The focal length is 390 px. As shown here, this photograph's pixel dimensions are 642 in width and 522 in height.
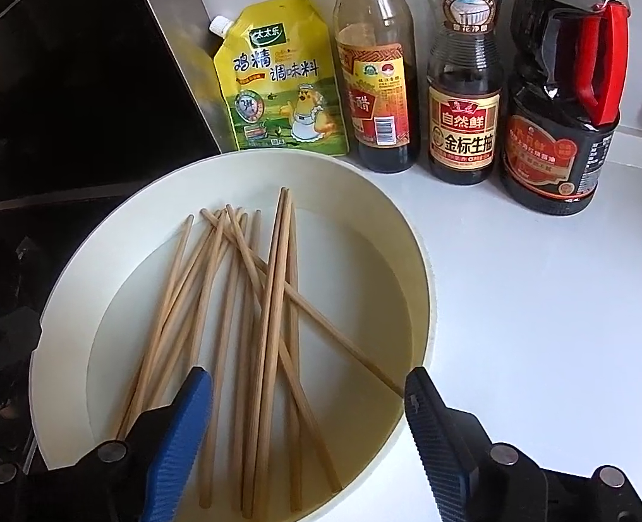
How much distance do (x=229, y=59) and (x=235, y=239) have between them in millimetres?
199

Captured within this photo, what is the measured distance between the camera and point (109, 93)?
1.107 feet

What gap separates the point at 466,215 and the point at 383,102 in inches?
4.80

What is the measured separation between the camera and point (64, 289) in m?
0.272

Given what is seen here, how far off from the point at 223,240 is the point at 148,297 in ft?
0.269

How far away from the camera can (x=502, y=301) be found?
273 millimetres

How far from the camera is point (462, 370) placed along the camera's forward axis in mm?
249

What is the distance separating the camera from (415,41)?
0.956ft

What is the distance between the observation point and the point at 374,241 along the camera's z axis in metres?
0.290

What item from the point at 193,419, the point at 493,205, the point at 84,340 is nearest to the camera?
the point at 193,419

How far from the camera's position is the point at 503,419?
8.73 inches

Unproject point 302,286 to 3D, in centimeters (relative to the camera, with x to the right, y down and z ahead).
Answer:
(-1.3, 1.9, 28.7)

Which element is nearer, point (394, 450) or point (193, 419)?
point (193, 419)

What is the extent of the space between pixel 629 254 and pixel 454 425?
313mm

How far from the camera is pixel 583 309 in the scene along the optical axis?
252 mm

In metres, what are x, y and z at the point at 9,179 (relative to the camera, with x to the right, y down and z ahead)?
(-0.533, -0.153, 0.501)

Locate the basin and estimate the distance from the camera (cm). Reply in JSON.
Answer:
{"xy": [406, 249], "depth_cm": 23.8}

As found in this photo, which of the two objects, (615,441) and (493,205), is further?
(493,205)
